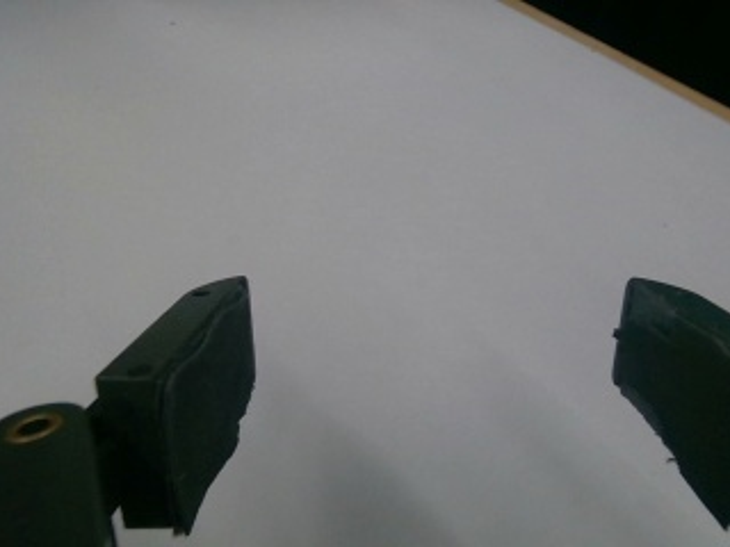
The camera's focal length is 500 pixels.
**Question:** What's the spatial distance between the spot at pixel (468, 393) and the spot at pixel (222, 345)? Use mm.
**Answer:** 96 mm

**Question:** How much farther from the camera is the spot at pixel (468, 393) than the spot at pixel (222, 345)? Use mm.
**Answer:** 74 mm

**Question:** What distance is there between the spot at pixel (222, 185) and the spot at pixel (138, 96)? Use mm.
**Answer:** 76 mm

**Question:** Any idea how far the spot at pixel (464, 374) is from the spot at pixel (464, 425)? Use mm.
**Answer:** 18 mm

**Question:** depth check: the spot at pixel (464, 425) beyond the spot at pixel (39, 224)? (Y/N)
**Answer:** N

